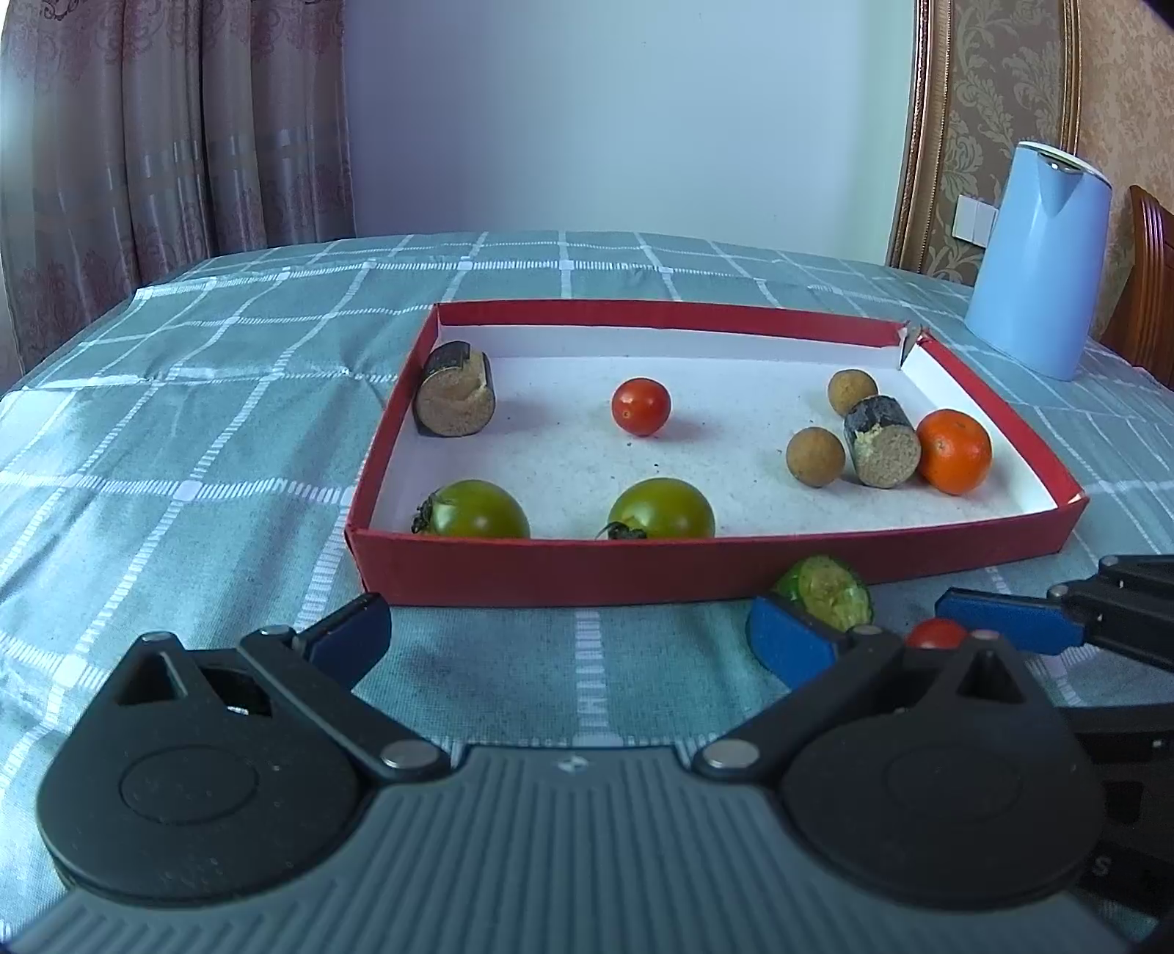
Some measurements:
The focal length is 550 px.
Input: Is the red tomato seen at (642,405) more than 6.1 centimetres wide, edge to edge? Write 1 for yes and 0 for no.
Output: 0
